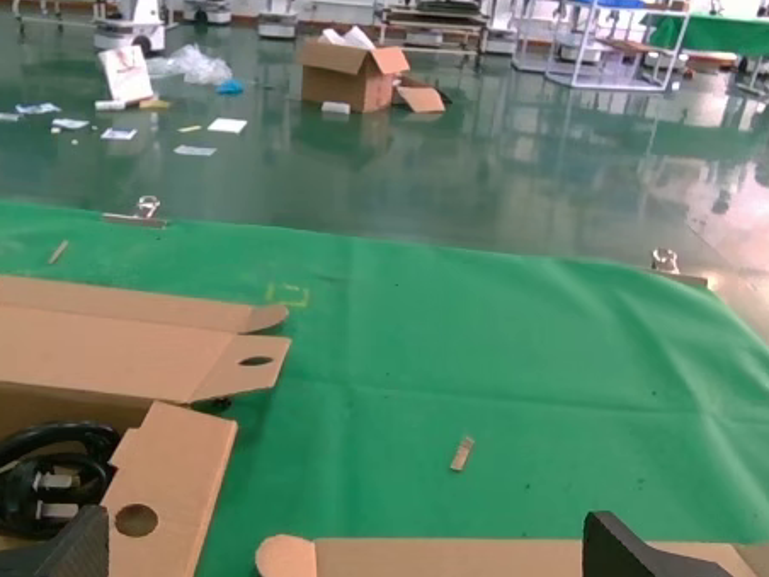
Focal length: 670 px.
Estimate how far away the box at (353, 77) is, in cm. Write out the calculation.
Real size ~ 55.5 cm
Endpoints: (303, 72), (391, 81)
Apparent size = sqrt((391 - 303)**2 + (81 - 72)**2) = 88 px
Depth = focal length * real size / apparent size = 670 * 55.5 / 88 = 422.6 cm
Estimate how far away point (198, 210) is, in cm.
276.0
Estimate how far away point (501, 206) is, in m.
3.021
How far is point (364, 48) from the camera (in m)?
3.965
